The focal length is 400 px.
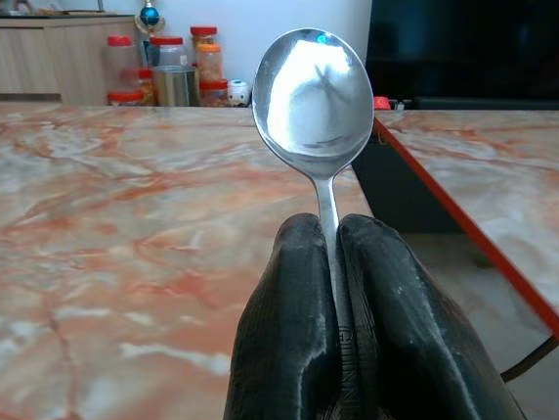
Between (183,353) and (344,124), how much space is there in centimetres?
17.4

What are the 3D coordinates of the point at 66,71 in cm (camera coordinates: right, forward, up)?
(-53.4, 99.0, 34.7)

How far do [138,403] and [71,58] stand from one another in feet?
3.42

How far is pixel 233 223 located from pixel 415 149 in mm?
347

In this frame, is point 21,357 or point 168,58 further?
point 168,58

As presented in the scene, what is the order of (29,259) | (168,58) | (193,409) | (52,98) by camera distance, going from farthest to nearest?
(168,58), (52,98), (29,259), (193,409)

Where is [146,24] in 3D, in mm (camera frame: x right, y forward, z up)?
(-477, 1398, 661)

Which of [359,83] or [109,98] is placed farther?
[109,98]

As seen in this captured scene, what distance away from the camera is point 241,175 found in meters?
0.49

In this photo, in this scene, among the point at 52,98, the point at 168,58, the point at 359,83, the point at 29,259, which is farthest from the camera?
the point at 168,58

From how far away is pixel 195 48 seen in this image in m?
1.43

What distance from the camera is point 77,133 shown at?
0.65 m

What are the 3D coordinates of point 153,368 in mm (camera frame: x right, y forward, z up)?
(-71, 226, -89)

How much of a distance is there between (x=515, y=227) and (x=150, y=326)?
0.33m

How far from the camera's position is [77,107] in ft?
2.63

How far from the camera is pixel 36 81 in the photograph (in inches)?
37.70

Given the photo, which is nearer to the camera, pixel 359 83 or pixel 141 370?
pixel 359 83

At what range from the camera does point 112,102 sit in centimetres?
120.7

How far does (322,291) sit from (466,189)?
0.44 meters

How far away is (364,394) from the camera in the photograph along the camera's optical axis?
2.64 inches

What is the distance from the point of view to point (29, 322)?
25.8 cm

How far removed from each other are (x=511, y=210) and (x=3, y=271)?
465 millimetres

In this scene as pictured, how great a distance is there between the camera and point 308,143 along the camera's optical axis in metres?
0.13
